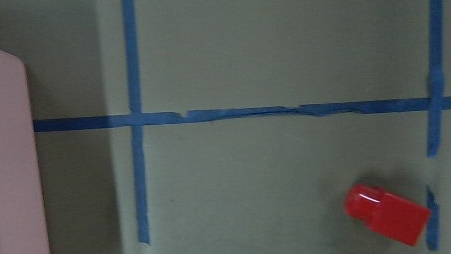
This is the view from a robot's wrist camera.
please estimate depth for the red block at (x=390, y=215)
Give it in centimetres. Answer: 34.2
the red block at (x=390, y=215), width
Give it in centimetres. Answer: 3.0
Okay, and how long is the red block at (x=390, y=215) in centimetres? Answer: 5.9
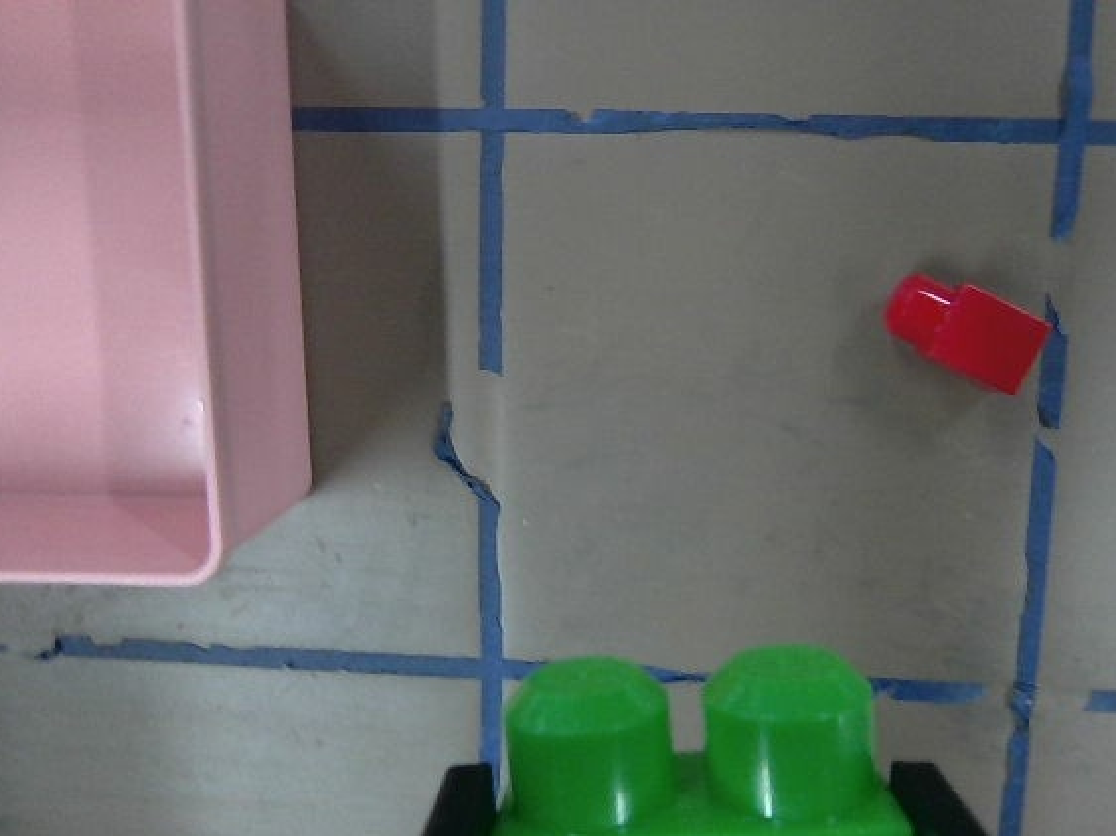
please estimate depth for the red block at (x=988, y=340)
Give it in centimetres. Answer: 34.9
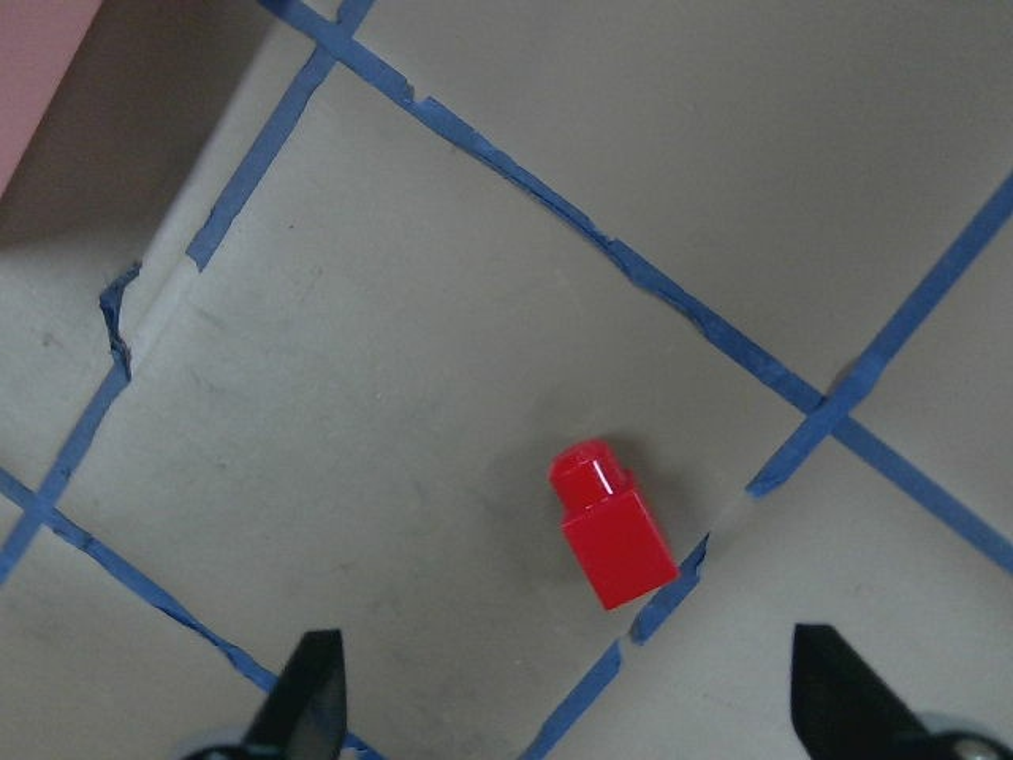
please estimate depth for the red block at (x=610, y=529)
Give it in centimetres. Answer: 26.4
